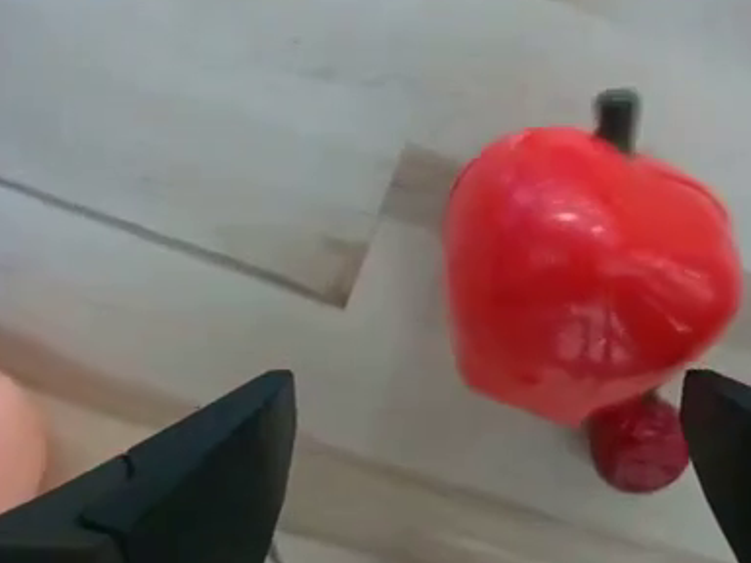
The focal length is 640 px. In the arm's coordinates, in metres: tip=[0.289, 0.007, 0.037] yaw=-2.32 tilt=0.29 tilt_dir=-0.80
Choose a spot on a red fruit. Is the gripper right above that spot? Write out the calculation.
Red fruit: pixel (638, 446)
Where the gripper would land: (486, 349)
Error right in the picture ≈ 0.033 m
Error up in the picture ≈ -0.020 m
Picture right, in the arm's axes = (cos(yaw), sin(yaw)) = (cos(-2.32), sin(-2.32)) = (-0.681, -0.732)
Picture up, in the arm's axes = (-sin(yaw), cos(yaw)) = (0.732, -0.681)
Move = error right × picture right + error up × picture up = 0.033 × (-0.681, -0.732) + (-0.020) × (0.732, -0.681) = (-0.037, -0.011) m
New position = tip + move = (0.289, 0.007) + (-0.037, -0.011) = (0.252, -0.004) m
Distance to move = √((-0.037)² + (-0.011)²) = 0.039 m
Lined up (within 0.02 m)? 0.039 ≥ 0.02, so no
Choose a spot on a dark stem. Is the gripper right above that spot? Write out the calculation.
Dark stem: pixel (617, 104)
Where the gripper would land: (486, 349)
Error right in the picture ≈ 0.030 m
Error up in the picture ≈ 0.060 m
Picture right, in the arm's axes = (cos(yaw), sin(yaw)) = (cos(-2.32), sin(-2.32)) = (-0.681, -0.732)
Picture up, in the arm's axes = (-sin(yaw), cos(yaw)) = (0.732, -0.681)
Move = error right × picture right + error up × picture up = 0.030 × (-0.681, -0.732) + 0.060 × (0.732, -0.681) = (0.023, -0.063) m
New position = tip + move = (0.289, 0.007) + (0.023, -0.063) = (0.312, -0.056) m
Distance to move = √(0.023² + (-0.063)²) = 0.067 m
Lined up (within 0.02 m)? 0.067 ≥ 0.02, so no
